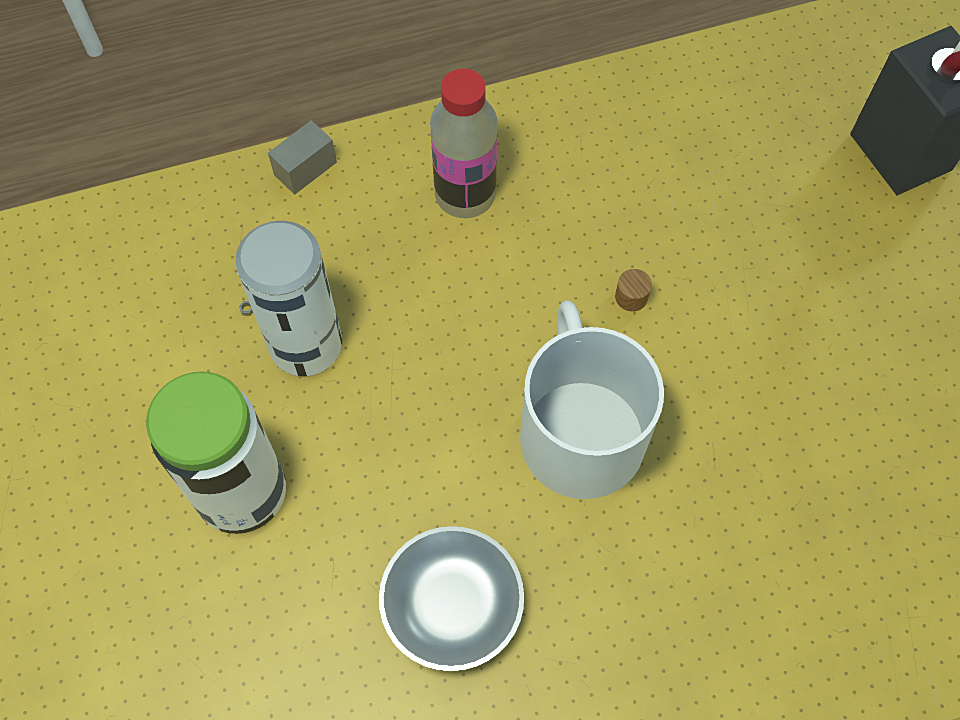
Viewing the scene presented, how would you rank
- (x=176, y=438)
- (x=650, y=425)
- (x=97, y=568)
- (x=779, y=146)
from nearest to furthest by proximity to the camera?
(x=176, y=438)
(x=650, y=425)
(x=97, y=568)
(x=779, y=146)

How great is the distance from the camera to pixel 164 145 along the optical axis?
1.93m

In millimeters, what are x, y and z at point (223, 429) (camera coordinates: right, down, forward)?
(-147, 40, 658)

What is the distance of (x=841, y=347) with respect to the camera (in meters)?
0.83

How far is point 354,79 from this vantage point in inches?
78.39

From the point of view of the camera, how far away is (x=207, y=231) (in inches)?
34.46

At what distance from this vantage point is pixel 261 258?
71.2 cm

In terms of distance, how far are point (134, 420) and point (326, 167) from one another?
244 millimetres

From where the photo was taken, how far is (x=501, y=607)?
0.75 meters

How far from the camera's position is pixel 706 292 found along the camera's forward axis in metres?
0.85

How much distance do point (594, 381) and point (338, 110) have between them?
1.27 meters

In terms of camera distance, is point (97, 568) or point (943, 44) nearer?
point (97, 568)

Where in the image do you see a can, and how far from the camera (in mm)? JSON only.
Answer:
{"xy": [290, 296], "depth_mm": 712}

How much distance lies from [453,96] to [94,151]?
133.1cm

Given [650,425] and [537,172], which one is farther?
[537,172]

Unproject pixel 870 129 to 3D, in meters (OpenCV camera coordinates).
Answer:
(0.300, -0.177, 0.882)

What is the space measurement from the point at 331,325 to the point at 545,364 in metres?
0.15

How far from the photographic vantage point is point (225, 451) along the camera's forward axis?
654 mm

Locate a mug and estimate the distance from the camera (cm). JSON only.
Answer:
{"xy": [588, 409], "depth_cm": 81.1}
